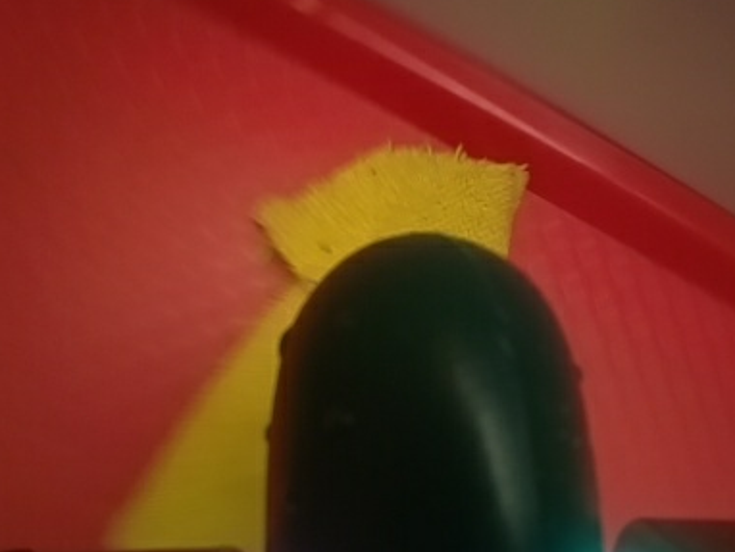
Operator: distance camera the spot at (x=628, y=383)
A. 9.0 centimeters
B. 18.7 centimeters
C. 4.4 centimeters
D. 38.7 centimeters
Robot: B
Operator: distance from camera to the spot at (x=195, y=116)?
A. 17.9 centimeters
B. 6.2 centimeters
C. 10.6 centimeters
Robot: A
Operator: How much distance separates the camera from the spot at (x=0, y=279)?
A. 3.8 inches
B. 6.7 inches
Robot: B
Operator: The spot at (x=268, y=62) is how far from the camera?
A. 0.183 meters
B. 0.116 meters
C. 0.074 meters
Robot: A
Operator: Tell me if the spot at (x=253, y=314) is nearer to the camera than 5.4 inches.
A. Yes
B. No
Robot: B
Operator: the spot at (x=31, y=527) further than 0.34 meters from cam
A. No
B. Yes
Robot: A
